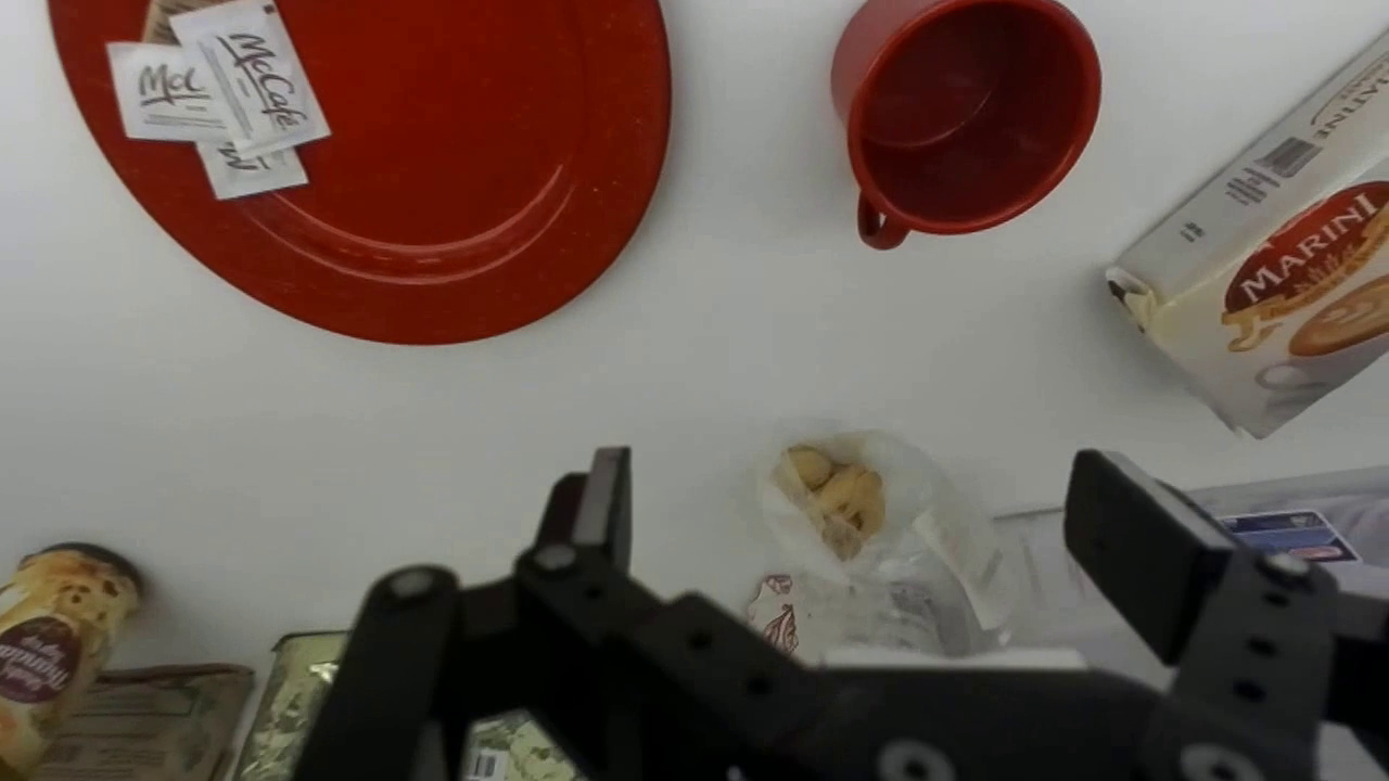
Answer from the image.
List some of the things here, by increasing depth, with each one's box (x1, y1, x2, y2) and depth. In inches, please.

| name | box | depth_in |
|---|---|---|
| white sugar packet | [107, 42, 229, 141] | 13.8 |
| white sugar packet | [169, 0, 331, 156] | 14.1 |
| red mug | [831, 0, 1101, 249] | 14.8 |
| white sugar packet | [196, 141, 308, 200] | 14.8 |
| red plate | [50, 0, 671, 344] | 15.1 |
| white sugar packet | [747, 572, 944, 664] | 19.5 |
| clear plastic bag | [757, 422, 1022, 654] | 19.7 |
| brown packet | [29, 665, 253, 781] | 22.2 |

